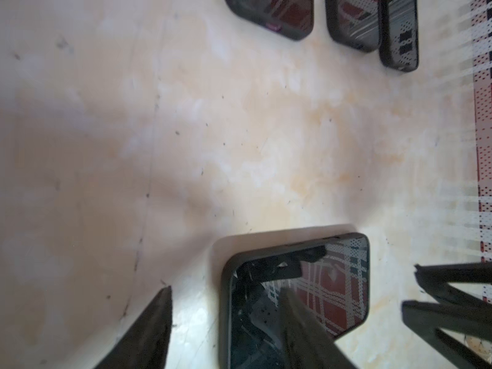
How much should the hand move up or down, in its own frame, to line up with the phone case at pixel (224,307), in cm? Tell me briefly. Shift 2.5 centimetres down.
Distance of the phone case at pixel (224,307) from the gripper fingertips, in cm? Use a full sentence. The phone case at pixel (224,307) sits 2.9 centimetres from the gripper's fingertips.
